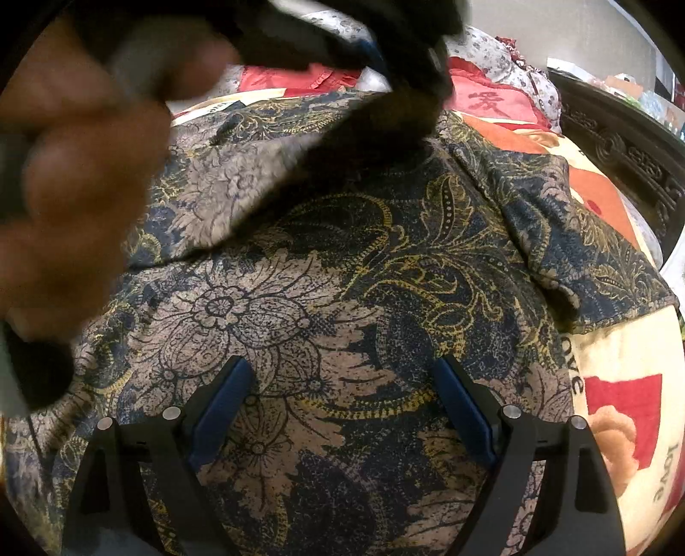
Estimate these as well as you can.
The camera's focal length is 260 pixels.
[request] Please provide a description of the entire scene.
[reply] A dark garment with tan floral motifs and yellow scrolling patterns is spread out on a bed covered with a colorful printed sheet. A blurred hand gripping a dark device is visible at the upper left, and two dark gripper fingers with blue pads extend from the bottom edge. Red and floral fabric items lie at the far end of the bed, beside a dark carved wooden panel on the right.
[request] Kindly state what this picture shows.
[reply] The picture shows a patterned dark garment laid out on a bed, with an open gripper in the foreground and a person's hand holding a dark device at the upper left.
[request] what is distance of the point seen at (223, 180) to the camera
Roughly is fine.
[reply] 19 cm
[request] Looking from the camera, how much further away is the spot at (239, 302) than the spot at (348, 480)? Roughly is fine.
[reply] 5 cm
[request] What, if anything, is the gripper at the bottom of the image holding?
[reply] The gripper at the bottom of the image is open and is not holding anything between its fingers.
